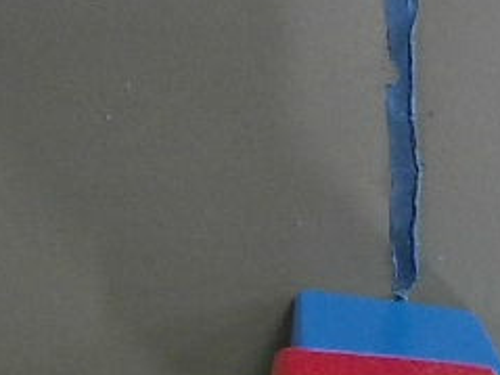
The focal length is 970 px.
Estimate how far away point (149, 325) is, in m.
0.27
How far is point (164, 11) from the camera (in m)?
0.26
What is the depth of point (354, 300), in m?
0.26
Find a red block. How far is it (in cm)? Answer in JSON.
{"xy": [293, 363], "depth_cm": 21.1}
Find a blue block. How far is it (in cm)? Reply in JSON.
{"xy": [335, 321], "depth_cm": 24.2}
